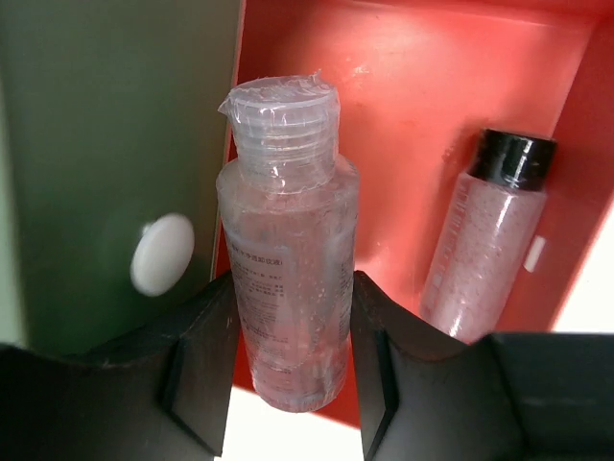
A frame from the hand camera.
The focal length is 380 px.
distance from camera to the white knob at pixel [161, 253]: 0.097 m
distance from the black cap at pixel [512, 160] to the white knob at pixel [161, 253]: 0.127 m
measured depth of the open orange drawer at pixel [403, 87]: 0.169 m
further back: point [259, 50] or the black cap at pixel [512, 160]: point [259, 50]
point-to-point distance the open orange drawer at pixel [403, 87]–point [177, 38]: 0.112 m
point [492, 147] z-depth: 0.145 m
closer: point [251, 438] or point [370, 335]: point [370, 335]
